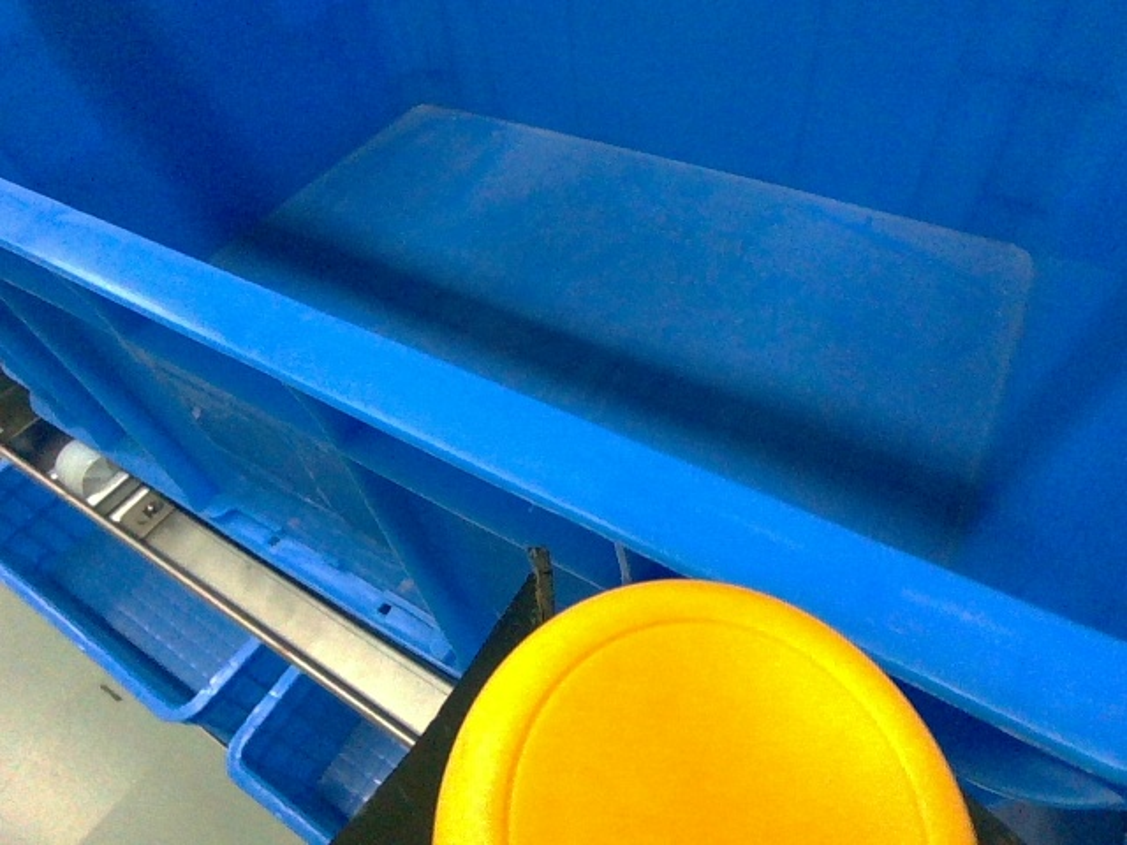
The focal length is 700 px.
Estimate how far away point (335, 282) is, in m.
0.39
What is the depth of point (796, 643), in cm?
6.6
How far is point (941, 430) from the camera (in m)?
0.30
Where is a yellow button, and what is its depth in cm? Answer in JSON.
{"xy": [705, 726], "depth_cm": 6.1}
